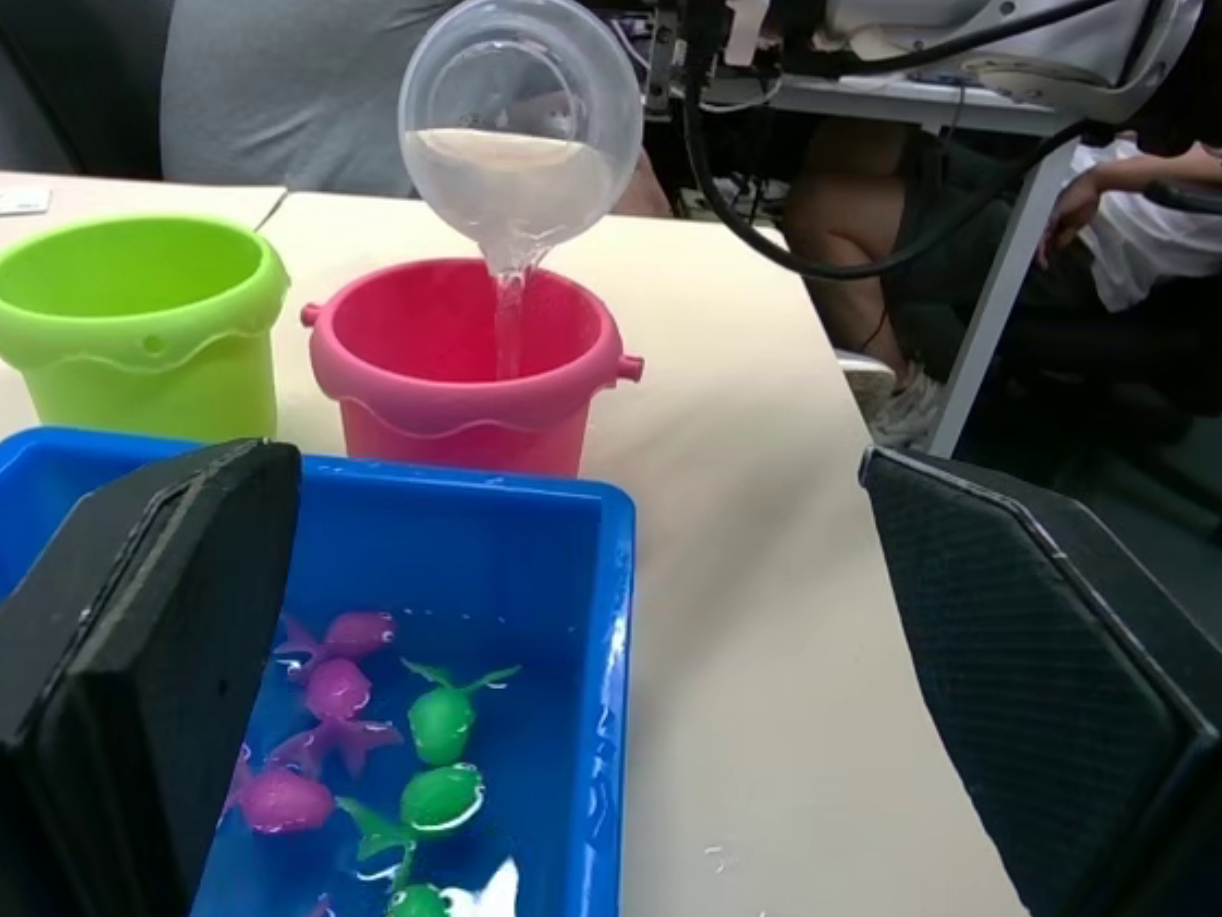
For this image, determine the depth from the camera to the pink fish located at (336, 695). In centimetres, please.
Estimated at 25.2 centimetres.
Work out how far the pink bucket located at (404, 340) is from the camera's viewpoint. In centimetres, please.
The pink bucket located at (404, 340) sits about 36.6 centimetres away.
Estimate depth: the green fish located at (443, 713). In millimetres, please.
Roughly 246 millimetres from the viewpoint.
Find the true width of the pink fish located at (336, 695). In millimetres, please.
Around 18 millimetres across.
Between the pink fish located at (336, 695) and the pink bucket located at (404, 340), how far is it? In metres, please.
Close to 0.161 metres.
